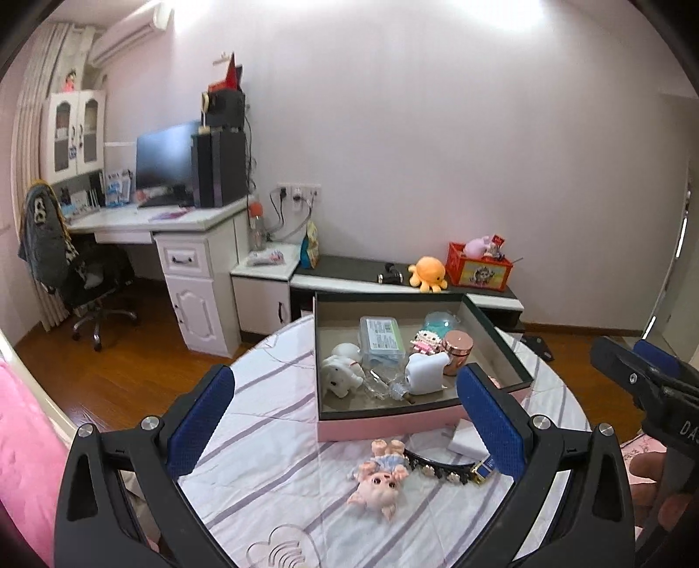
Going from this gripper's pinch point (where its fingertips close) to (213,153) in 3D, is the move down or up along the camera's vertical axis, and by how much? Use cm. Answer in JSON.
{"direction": "up", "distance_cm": 63.6}

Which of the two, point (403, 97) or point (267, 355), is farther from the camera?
point (403, 97)

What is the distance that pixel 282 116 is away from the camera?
1187mm

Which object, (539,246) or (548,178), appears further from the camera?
(539,246)

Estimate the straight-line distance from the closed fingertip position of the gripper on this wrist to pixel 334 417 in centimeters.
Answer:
14.9

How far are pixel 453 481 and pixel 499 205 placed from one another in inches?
58.17

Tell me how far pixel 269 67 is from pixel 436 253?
142.1 centimetres

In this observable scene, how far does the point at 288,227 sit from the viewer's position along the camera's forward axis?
1.468 m

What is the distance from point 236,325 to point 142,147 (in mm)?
1267

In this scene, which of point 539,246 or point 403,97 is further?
point 539,246

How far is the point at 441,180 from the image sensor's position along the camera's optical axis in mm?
1278

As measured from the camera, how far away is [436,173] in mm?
1262

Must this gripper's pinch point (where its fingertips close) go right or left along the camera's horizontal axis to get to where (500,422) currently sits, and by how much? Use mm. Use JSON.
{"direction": "right", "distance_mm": 51}

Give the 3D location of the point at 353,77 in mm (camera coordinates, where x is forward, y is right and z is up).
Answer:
(1063, 54, 1065)

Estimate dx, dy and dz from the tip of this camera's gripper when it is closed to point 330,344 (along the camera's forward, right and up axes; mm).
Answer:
(280, -19, -53)

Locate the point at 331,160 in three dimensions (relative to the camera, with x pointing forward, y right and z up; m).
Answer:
(1.290, -0.061, 0.660)

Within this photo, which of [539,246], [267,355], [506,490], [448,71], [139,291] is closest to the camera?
[506,490]

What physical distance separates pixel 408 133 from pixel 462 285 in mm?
833

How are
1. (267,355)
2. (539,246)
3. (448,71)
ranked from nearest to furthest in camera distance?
(267,355) → (448,71) → (539,246)

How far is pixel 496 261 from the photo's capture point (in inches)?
49.56

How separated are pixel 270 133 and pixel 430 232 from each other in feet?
3.383

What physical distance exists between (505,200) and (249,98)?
1535mm

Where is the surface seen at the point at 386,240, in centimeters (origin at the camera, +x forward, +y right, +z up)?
(146.4, 24.2, 26.1)

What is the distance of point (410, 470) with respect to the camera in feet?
0.775

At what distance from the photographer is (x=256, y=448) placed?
24.5 cm

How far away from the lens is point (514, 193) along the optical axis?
1241mm

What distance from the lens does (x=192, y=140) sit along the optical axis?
37.53 inches
